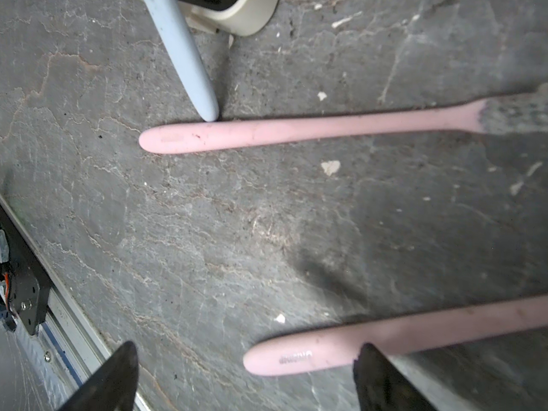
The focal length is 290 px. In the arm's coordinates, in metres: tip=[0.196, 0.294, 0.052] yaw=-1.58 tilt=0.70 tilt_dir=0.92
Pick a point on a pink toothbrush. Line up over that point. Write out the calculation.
Pink toothbrush: at (327, 348)
Where the gripper would land: (305, 305)
Gap right in the image ≈ 0.012 m
Gap up in the image ≈ -0.012 m
Image right, in the arm's axes = (cos(yaw), sin(yaw)) = (cos(-1.58), sin(-1.58)) = (-0.009, -1.000)
Image up, in the arm's axes = (-sin(yaw), cos(yaw)) = (1.000, -0.009)
Move = gap right * image right + gap up * image up = 0.012 * (-0.009, -1.000) + (-0.012) * (1.000, -0.009) = (-0.012, -0.012) m
Target = tip + move = (0.196, 0.294) + (-0.012, -0.012) = (0.184, 0.282) m
Distance to move = sqrt((-0.012)^2 + (-0.012)^2) = 0.017 m
Already lined up (within 0.02 m)? 0.017 < 0.02, so yes
